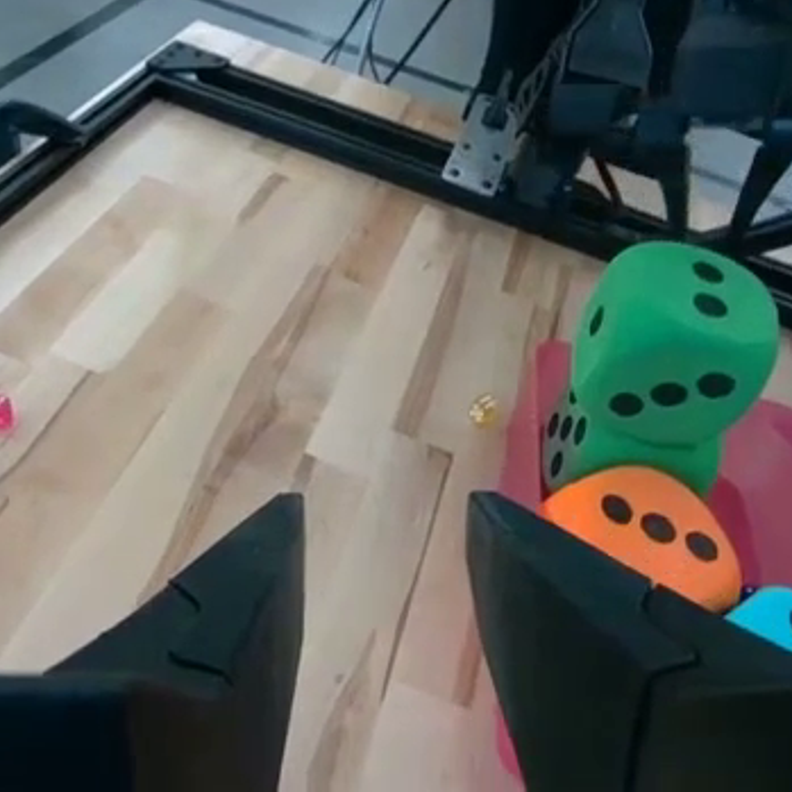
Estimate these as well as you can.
Q1. vertically in the picture, does the orange die seen at (627, 509) go down or up to reach the green die seen at (677, 336)?
A1. Up.

Q2. With an aperture of 0.04 m, is the gripper wide enough for the green die seen at (677, 336)? True or false?
A2. False.

Q3. If the camera stays put, does the orange die seen at (627, 509) need to go right or left to end up horizontally centred?
A3. Left.

